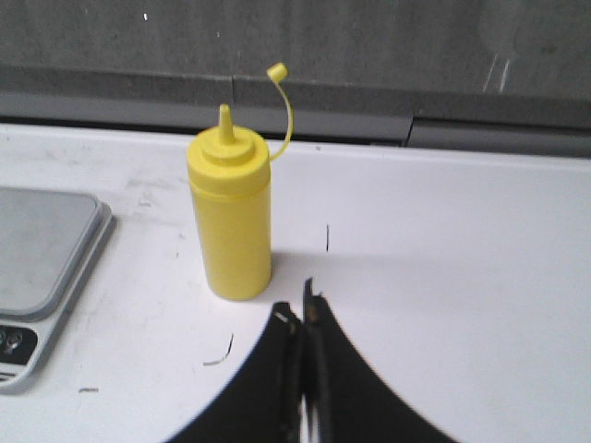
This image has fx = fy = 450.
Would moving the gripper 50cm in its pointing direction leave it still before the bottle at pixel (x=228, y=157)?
no
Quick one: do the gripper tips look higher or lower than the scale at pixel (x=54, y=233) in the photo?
lower
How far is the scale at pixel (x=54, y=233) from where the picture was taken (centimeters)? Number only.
43.2
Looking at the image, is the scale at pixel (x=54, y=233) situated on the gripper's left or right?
left
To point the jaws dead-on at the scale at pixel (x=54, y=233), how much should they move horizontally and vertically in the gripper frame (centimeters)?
left: 23.0, down: 10.0
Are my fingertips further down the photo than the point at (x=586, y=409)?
no
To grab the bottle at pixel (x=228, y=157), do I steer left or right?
left
